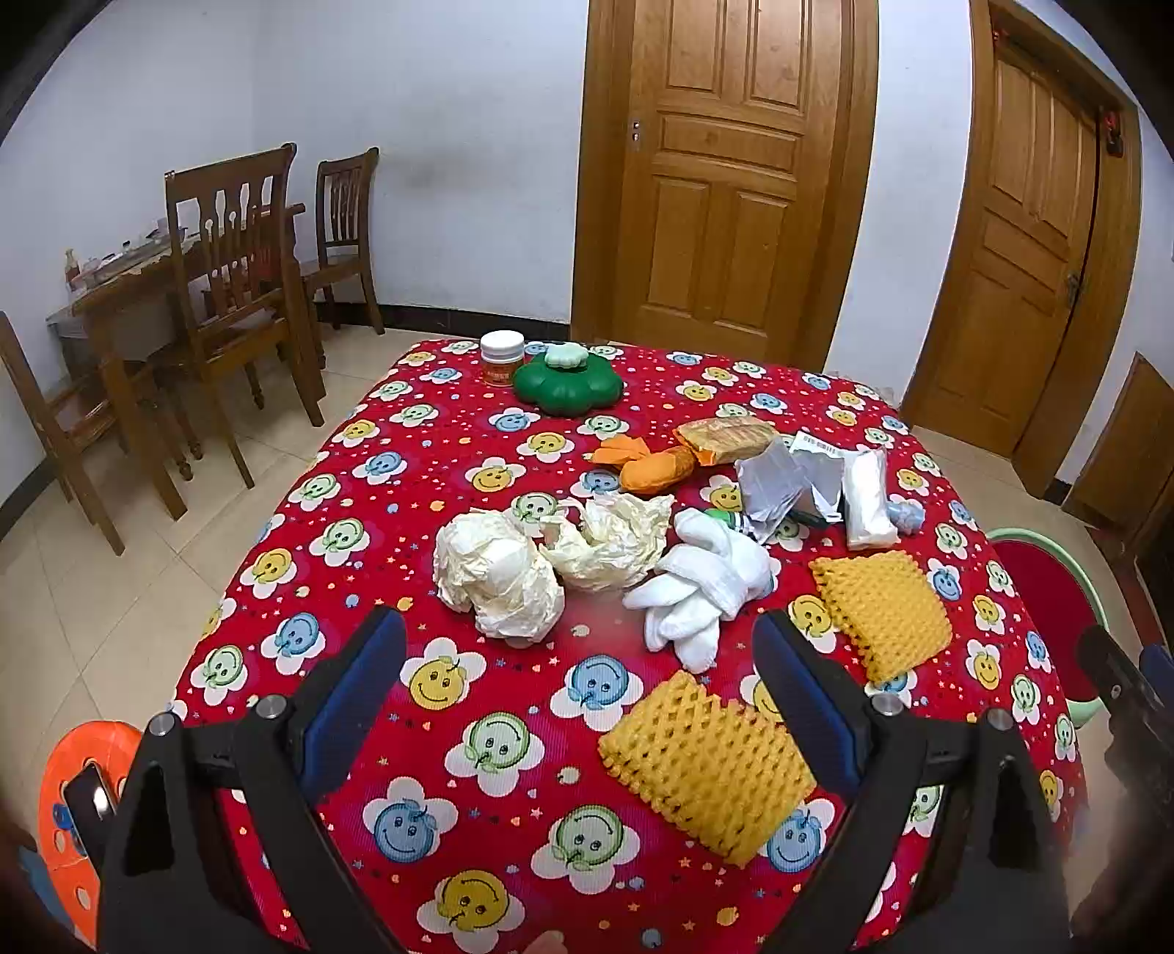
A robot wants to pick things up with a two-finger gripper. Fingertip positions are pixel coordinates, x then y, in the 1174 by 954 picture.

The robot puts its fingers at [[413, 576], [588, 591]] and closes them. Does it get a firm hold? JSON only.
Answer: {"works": true}

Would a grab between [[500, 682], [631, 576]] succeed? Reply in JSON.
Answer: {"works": false, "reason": "slips"}

